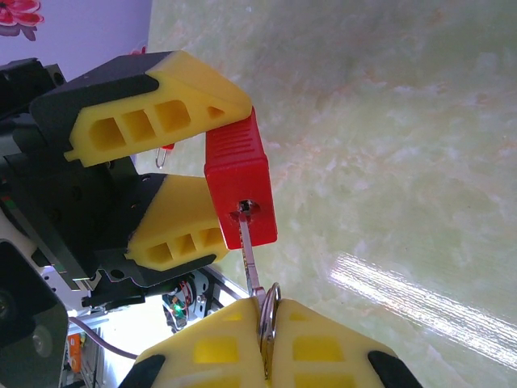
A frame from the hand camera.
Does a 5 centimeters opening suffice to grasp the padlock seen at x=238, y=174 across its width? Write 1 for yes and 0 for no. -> 1
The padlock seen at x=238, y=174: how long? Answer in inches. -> about 1.8 inches
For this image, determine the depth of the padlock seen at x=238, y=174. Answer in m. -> about 0.099 meters
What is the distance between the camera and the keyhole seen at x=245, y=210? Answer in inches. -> about 4.3 inches
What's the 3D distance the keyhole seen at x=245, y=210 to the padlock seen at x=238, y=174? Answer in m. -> about 0.015 meters
